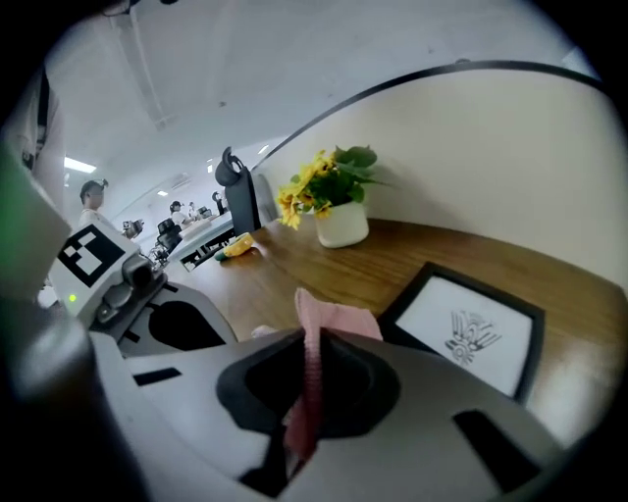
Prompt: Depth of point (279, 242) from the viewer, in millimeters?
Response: 408

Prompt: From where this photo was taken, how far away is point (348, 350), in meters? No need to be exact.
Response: 0.07

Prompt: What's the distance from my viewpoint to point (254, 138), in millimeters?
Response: 3322

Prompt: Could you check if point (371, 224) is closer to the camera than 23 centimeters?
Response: no

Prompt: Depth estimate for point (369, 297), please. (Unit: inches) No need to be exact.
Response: 7

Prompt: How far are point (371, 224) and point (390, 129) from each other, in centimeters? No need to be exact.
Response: 20

